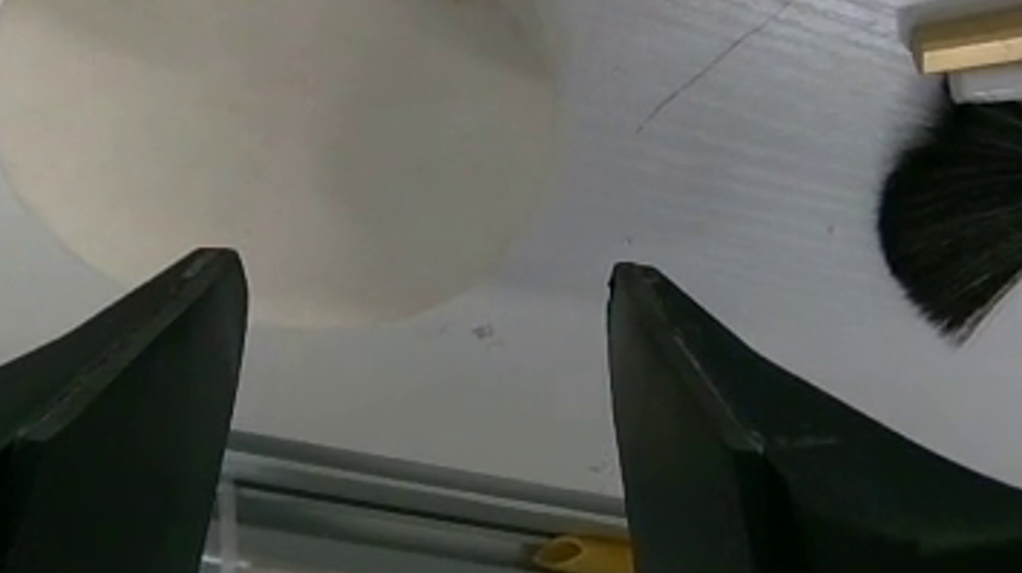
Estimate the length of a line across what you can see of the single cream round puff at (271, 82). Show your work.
Actual size: about 8.5 cm
Edge pixels: (1, 6), (550, 160)
Size in pixels = sqrt((550 - 1)^2 + (160 - 6)^2) = 570 px
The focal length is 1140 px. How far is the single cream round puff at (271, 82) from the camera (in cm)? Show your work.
Depth = focal length * actual size / size in pixels = 1140 * 8.5 / 570 = 17.0 cm
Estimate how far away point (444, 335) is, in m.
0.221
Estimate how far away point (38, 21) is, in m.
0.162
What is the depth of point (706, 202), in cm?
19.9
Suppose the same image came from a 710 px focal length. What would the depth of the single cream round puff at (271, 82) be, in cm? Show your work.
Depth = focal length * actual size / size in pixels = 710 * 8.5 / 570 = 10.6 cm
